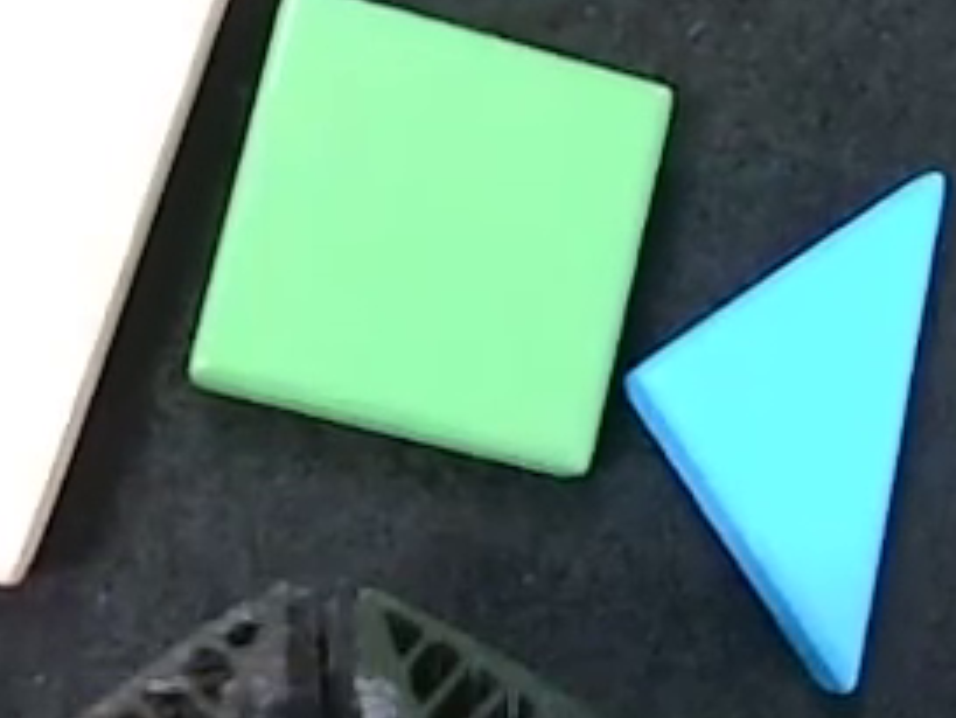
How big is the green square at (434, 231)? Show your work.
Real size ≈ 3.7 cm
Opposite edges: (385, 430), (484, 36)
Size in the image = √((484 − 385)² + (430 − 36)²) = 406 px
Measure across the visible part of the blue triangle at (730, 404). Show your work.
Real size ≈ 2.6 cm
Opposite edges: (630, 387), (902, 435)
Size in the image = √((902 − 630)² + (435 − 387)²) = 276 px
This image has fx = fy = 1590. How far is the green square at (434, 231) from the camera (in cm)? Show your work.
Distance = focal length × real size ÷ size in the image = 1590 × 3.7 ÷ 406 = 14.5 cm
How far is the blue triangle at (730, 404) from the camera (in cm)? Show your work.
Distance = focal length × real size ÷ size in the image = 1590 × 2.6 ÷ 276 = 15.0 cm
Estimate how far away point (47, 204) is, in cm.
14.3
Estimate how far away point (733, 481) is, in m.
0.15
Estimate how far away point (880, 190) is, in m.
0.16
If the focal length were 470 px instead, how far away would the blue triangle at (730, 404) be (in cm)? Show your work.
Distance = focal length × real size ÷ size in the image = 470 × 2.6 ÷ 276 = 4.4 cm
